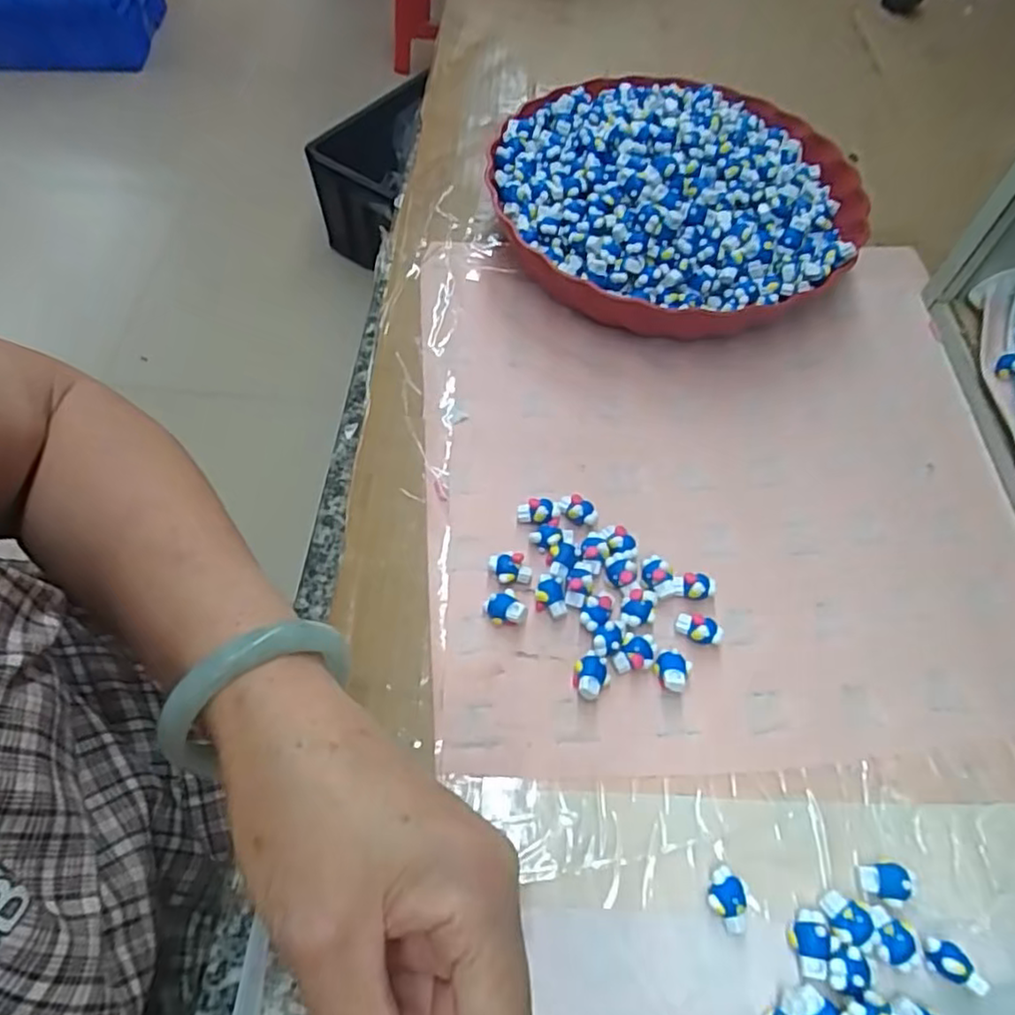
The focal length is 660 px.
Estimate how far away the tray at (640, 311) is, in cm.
44.0
